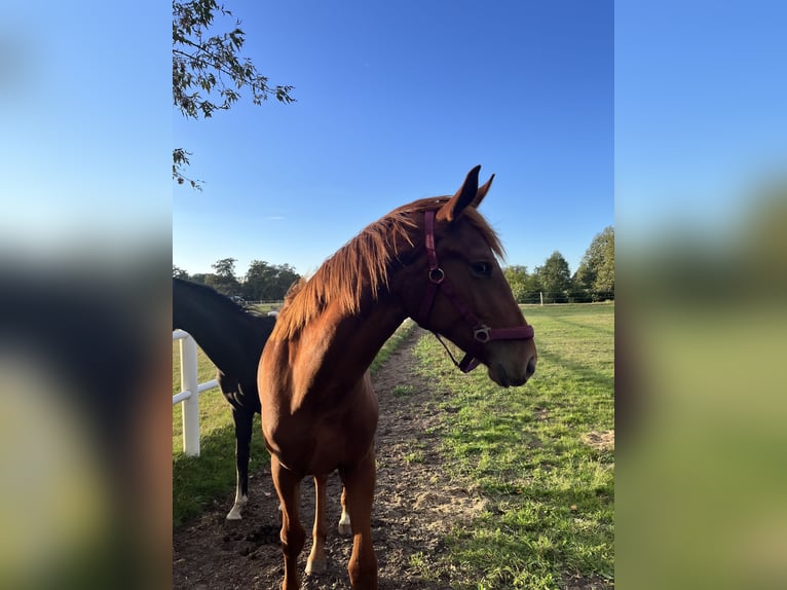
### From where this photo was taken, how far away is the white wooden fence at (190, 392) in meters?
~3.87 m

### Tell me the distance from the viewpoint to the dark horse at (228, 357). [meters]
~3.18 m

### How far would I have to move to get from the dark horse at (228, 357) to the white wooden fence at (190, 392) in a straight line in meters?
~0.95 m

